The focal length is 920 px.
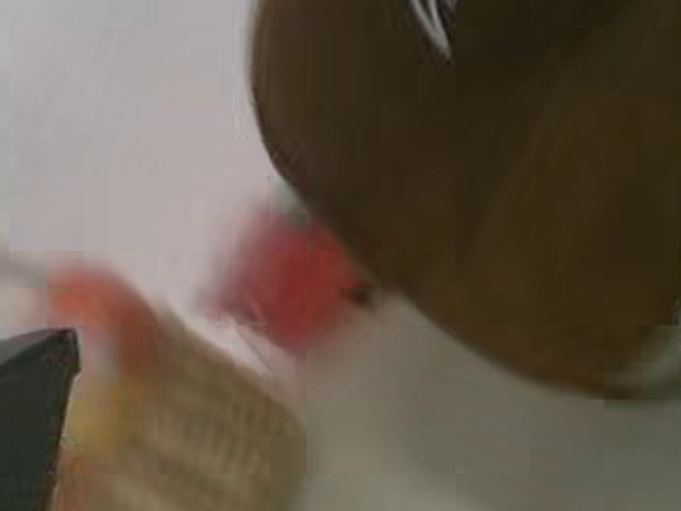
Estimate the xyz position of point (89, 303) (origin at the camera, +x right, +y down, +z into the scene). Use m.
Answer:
(-0.139, 0.026, 0.502)

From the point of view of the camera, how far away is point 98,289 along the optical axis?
1.663ft

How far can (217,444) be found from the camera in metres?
0.51

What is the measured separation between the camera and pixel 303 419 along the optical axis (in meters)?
0.51

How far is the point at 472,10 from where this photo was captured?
33.9cm

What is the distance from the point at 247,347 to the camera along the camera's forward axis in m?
0.55

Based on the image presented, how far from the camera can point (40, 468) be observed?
0.09 metres

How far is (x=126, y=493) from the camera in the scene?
50.5 centimetres

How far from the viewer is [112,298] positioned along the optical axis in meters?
0.51

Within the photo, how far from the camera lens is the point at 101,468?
0.50 m
